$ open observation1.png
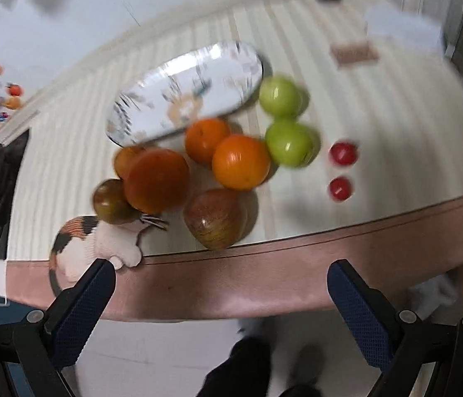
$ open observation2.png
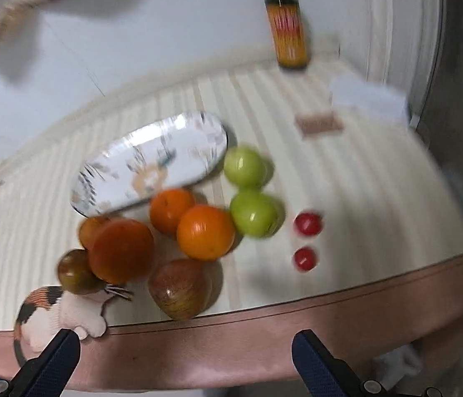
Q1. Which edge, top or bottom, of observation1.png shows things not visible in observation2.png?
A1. bottom

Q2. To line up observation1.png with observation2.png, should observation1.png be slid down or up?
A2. down

